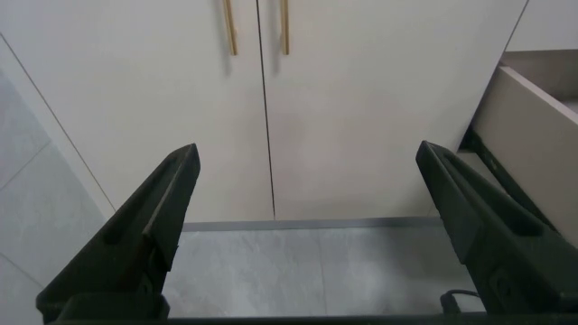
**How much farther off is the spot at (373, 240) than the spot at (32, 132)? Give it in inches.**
Roughly 13.5 inches.

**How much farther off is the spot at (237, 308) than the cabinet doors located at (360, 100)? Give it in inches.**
Roughly 7.5 inches.

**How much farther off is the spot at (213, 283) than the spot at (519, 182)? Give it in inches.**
Roughly 11.5 inches.

